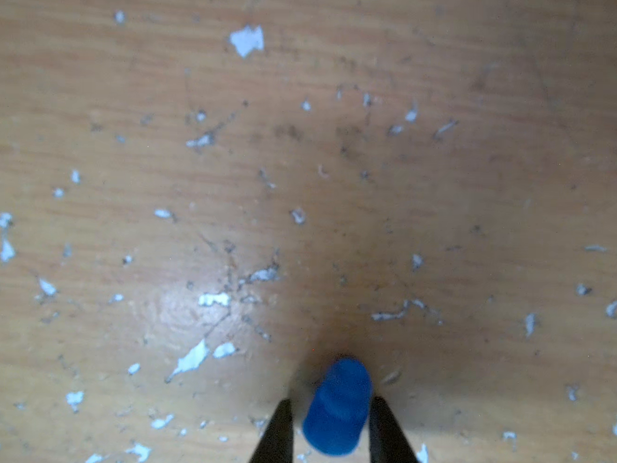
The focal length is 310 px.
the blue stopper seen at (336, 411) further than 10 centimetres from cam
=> No
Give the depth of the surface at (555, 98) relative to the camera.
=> 7 centimetres
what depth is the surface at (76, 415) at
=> 10 centimetres
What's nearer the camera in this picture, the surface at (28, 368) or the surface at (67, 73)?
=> The surface at (67, 73)
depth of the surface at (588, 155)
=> 7 centimetres
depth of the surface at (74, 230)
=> 9 centimetres
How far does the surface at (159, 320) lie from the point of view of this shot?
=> 9 centimetres
